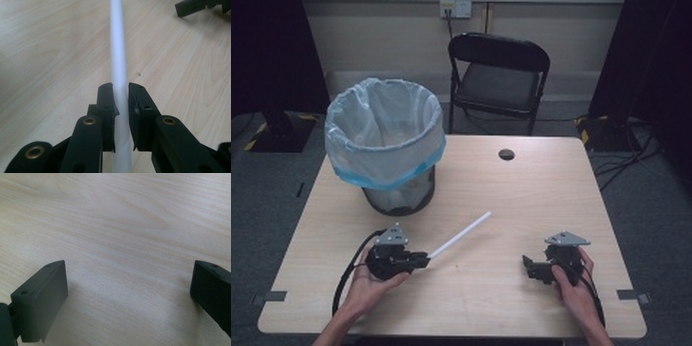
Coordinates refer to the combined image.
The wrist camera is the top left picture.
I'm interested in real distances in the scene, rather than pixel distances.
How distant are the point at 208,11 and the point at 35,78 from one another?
1.075ft

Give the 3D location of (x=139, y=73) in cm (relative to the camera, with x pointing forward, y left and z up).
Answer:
(18.6, -2.8, 1.5)

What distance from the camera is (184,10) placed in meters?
0.257

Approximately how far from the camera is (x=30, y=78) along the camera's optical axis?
15.0cm

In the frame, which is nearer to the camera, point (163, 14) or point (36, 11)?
point (36, 11)

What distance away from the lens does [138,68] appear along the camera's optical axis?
0.190 meters

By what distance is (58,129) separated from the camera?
0.431ft

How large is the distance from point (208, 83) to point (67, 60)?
0.571 feet

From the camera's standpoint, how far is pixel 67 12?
215 mm

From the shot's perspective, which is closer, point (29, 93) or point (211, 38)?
point (29, 93)

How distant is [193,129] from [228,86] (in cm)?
9.0

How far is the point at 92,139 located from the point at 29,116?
9.7 cm

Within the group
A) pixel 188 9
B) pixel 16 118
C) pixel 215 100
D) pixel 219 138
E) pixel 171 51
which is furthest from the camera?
pixel 188 9

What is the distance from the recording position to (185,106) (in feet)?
0.574

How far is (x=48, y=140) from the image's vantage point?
125mm

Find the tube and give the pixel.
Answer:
[118, 65]

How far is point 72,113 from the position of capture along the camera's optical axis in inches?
5.58

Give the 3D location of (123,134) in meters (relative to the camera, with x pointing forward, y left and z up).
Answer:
(0.094, -0.005, -0.029)
